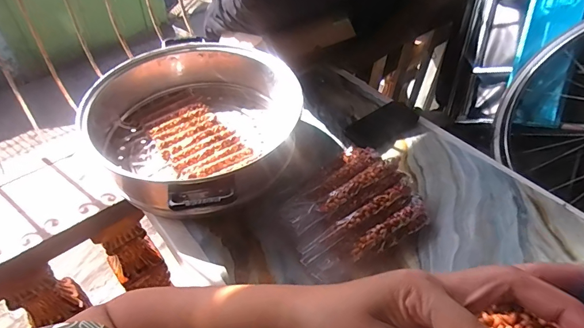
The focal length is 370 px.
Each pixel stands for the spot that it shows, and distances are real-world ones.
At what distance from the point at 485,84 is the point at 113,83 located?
0.934 metres

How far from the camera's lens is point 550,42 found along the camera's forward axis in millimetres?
916

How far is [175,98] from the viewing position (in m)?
0.847

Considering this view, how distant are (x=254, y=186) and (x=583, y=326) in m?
0.480

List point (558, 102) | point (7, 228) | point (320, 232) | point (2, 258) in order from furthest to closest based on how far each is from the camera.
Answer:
point (558, 102) > point (7, 228) > point (2, 258) > point (320, 232)

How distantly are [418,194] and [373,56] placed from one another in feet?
1.628

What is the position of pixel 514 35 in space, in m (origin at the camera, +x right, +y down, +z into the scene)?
(0.571, -0.330, 1.026)

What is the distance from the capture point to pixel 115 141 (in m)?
0.741

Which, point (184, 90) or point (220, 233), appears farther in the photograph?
point (184, 90)

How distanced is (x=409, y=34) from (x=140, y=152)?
2.635 ft

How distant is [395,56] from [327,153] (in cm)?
51.4

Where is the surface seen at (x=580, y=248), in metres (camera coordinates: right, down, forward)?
(0.453, 0.135, 0.623)

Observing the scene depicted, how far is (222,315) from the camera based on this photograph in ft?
0.886

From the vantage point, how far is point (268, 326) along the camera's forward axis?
0.826 feet

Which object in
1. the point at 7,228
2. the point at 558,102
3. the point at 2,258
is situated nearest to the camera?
the point at 2,258

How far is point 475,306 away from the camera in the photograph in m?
0.207

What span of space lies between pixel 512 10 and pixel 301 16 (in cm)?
59.8

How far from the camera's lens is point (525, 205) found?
0.682m

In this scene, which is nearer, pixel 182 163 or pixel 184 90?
pixel 182 163

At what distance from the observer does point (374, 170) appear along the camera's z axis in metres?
0.647

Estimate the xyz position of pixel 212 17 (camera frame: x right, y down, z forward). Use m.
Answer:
(-0.214, -0.389, 0.987)

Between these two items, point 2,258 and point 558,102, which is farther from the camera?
point 558,102

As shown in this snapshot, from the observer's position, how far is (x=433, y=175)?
0.734 meters
